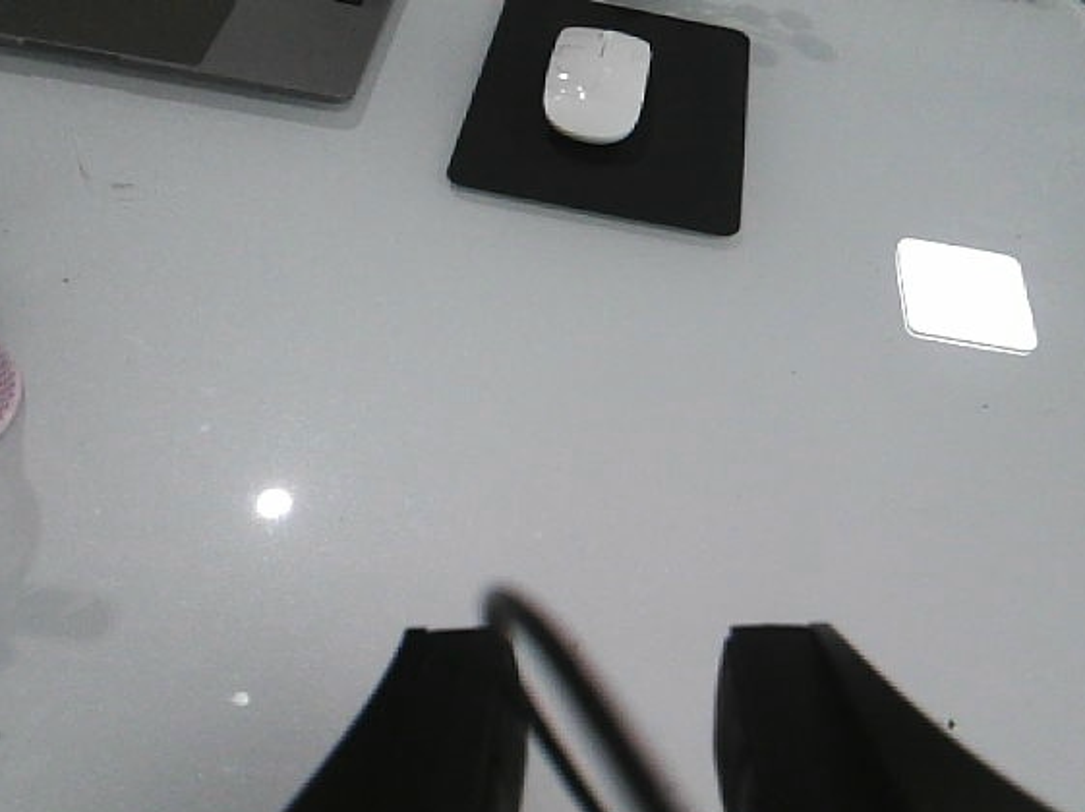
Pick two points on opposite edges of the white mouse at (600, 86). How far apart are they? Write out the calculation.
True span ≈ 5.7 cm
Endpoints: (545, 76), (642, 94)
Apparent span = sqrt((642 - 545)^2 + (94 - 76)^2) = 99 px
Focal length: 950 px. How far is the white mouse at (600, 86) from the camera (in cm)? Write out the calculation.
Depth = focal length * true span / apparent span = 950 * 5.7 / 99 = 54.7 cm
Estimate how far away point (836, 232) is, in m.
0.543
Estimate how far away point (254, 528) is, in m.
0.384
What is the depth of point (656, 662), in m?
0.374
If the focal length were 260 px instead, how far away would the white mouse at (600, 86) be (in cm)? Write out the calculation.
Depth = focal length * true span / apparent span = 260 * 5.7 / 99 = 15.0 cm
